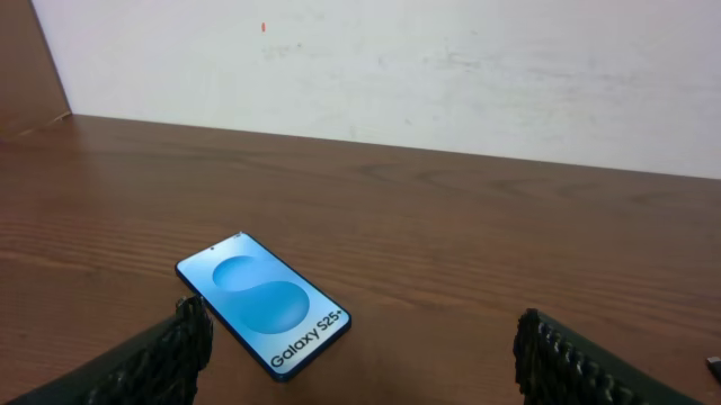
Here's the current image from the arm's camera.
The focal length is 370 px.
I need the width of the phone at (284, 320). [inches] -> 2.9 in
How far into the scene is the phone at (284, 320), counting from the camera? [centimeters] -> 28.6 cm
